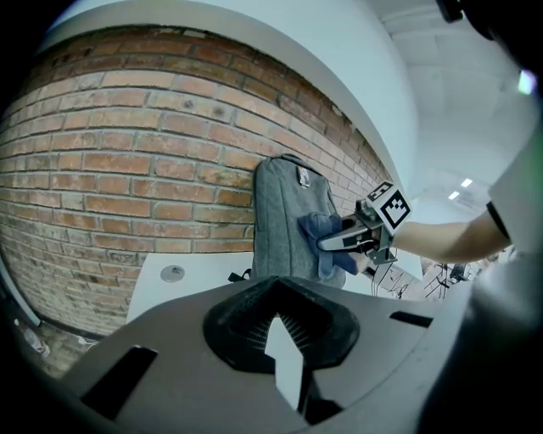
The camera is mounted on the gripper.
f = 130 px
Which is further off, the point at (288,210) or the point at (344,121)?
the point at (344,121)
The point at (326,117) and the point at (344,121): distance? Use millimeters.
approx. 146 millimetres
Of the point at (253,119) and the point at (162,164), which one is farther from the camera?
the point at (253,119)
